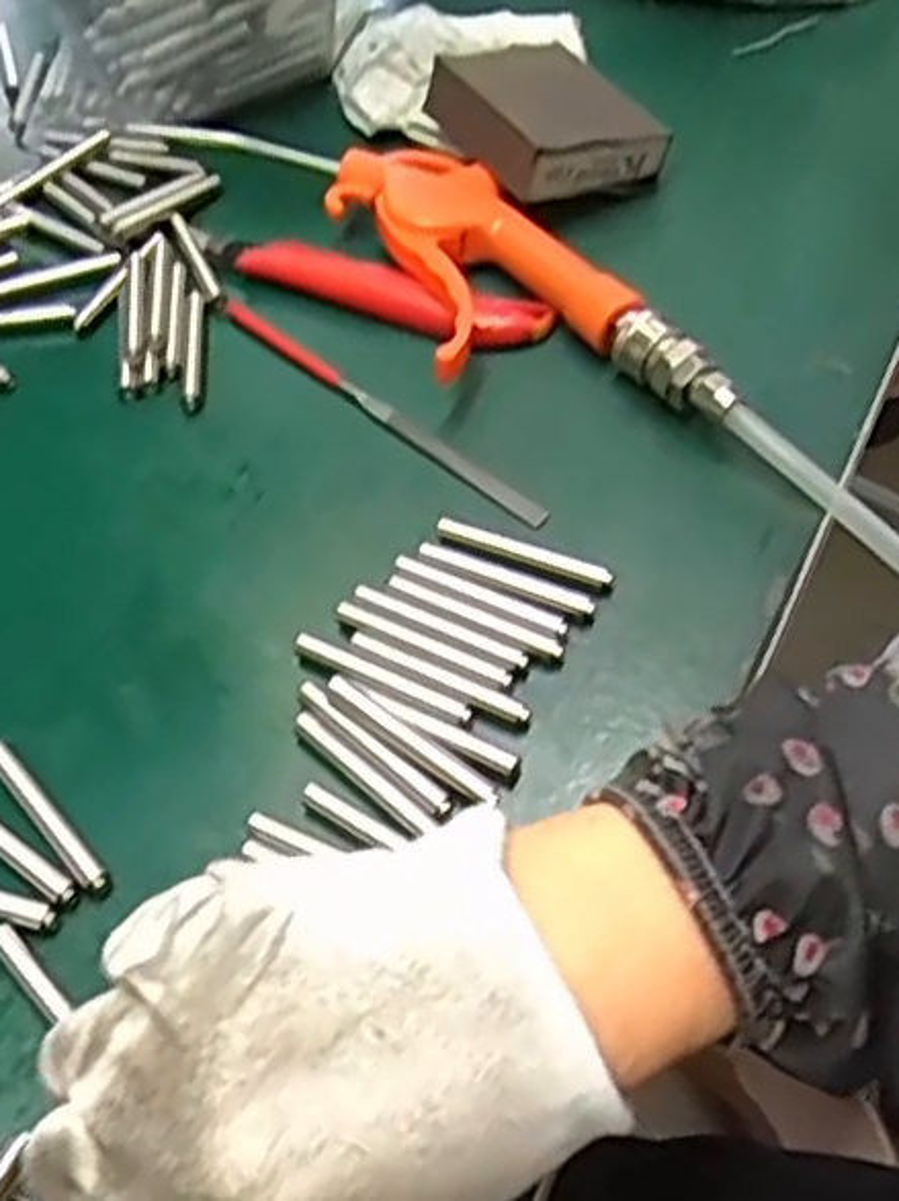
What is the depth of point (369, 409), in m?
0.428
